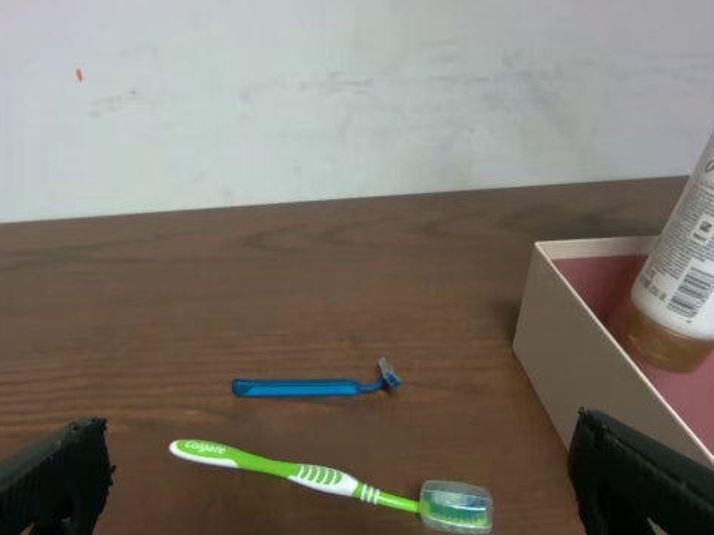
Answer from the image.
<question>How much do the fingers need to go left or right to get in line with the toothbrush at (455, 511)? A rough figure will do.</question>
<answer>right 65 millimetres</answer>
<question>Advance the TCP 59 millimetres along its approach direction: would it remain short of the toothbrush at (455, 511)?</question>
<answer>yep</answer>
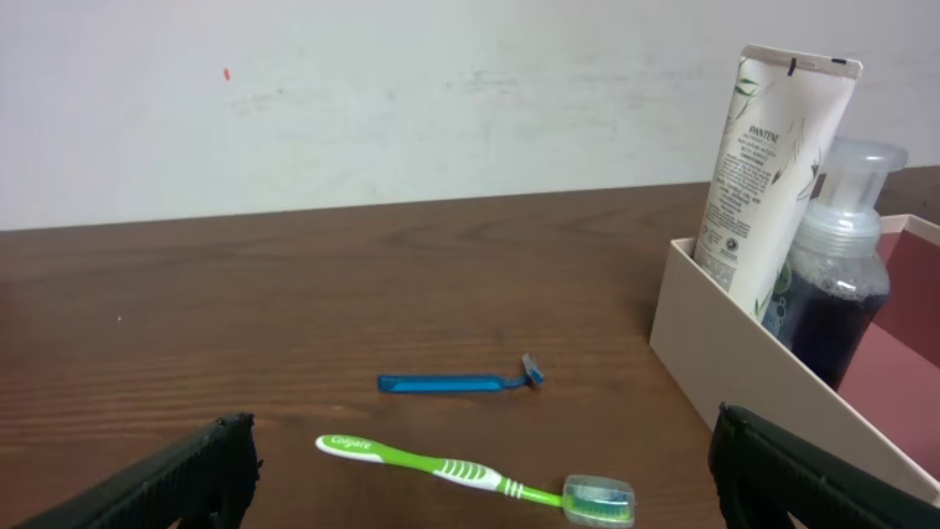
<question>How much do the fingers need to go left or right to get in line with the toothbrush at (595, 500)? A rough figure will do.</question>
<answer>right 64 millimetres</answer>
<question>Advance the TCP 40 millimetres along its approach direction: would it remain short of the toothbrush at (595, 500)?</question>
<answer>yep</answer>
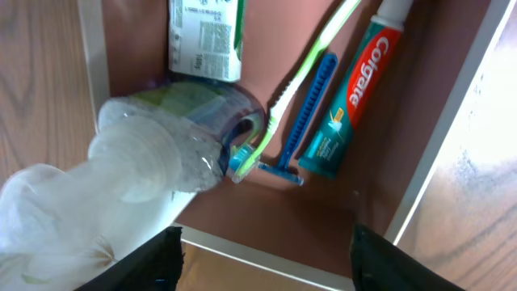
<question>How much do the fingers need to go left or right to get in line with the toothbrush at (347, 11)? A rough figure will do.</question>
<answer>right 59 millimetres</answer>
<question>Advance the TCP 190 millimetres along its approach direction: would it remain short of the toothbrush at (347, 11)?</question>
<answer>nope</answer>
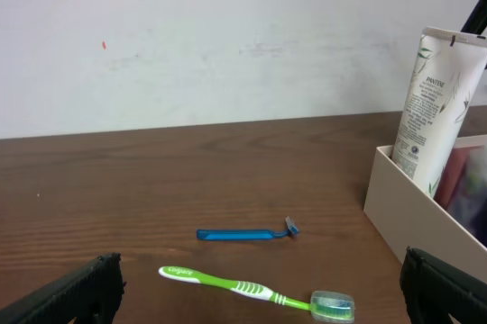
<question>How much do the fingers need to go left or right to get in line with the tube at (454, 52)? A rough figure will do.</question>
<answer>right 161 millimetres</answer>
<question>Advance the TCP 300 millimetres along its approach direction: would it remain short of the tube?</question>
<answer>nope</answer>
